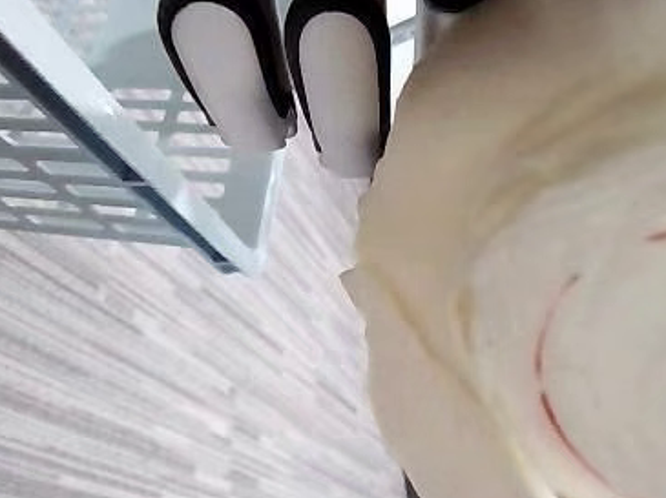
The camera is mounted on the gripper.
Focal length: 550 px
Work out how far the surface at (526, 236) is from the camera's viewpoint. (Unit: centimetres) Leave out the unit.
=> 6.4
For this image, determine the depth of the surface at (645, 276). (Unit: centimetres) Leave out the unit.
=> 5.8
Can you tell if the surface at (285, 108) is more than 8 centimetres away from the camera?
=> Yes
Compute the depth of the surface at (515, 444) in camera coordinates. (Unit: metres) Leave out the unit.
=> 0.072
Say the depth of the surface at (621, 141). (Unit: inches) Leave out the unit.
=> 2.3
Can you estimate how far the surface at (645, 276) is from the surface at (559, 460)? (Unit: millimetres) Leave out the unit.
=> 28
